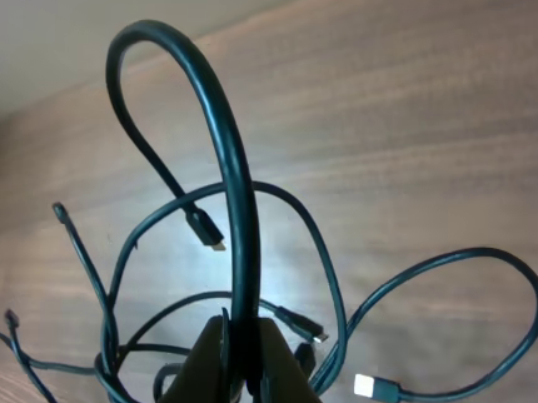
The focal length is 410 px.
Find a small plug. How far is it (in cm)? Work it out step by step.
Position in the image: (307, 328)
Endpoints: (276, 311), (326, 339)
Size in pixels = √((326 - 276)² + (339 - 311)²) = 57 px
Physical size ≈ 5.5 cm
Depth = focal length · physical size / size in pixels = 410 · 5.5 / 57 = 39.6 cm
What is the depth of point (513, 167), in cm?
32.8
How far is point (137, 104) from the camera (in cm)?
63.8
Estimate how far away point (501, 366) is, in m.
0.29
